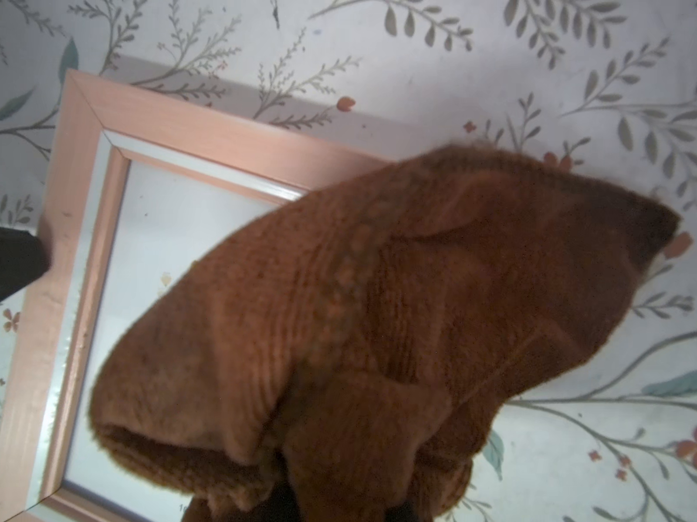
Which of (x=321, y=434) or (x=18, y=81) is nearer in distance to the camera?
(x=321, y=434)

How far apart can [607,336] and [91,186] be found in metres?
0.196

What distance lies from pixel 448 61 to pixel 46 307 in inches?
7.28

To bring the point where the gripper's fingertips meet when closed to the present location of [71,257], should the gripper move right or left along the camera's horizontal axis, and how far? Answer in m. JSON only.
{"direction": "left", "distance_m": 0.109}

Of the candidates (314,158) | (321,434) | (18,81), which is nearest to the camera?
(321,434)

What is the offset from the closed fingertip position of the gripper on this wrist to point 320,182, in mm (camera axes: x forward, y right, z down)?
(9, -6, -75)

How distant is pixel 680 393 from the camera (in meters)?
0.111

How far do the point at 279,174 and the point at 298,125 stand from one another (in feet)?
0.085

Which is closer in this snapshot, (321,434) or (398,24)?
(321,434)

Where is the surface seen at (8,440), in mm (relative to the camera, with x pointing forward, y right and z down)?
(122, -149, 73)

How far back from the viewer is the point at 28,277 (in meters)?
0.107

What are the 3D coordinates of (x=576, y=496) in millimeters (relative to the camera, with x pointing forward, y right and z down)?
(118, 87, 84)

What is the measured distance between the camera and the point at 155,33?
12.2cm

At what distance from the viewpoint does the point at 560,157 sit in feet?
0.357

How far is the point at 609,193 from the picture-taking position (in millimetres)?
101

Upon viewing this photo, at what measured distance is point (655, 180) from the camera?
106 millimetres

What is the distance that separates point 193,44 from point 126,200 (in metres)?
0.069

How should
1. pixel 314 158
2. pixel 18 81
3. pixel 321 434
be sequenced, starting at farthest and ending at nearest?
pixel 18 81 > pixel 314 158 > pixel 321 434

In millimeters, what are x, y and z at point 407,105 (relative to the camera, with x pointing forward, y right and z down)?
(113, 22, -56)

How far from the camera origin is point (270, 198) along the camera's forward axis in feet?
0.369

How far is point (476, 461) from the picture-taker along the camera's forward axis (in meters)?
0.121

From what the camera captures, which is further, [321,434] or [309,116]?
[309,116]

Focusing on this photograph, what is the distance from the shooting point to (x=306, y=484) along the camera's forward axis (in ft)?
0.204

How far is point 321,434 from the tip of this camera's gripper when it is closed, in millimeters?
37

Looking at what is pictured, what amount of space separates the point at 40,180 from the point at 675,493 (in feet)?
0.961

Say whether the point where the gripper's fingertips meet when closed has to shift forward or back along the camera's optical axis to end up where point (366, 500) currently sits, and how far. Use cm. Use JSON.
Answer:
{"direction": "back", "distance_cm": 3.6}

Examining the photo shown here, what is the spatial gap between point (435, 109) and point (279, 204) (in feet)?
0.227
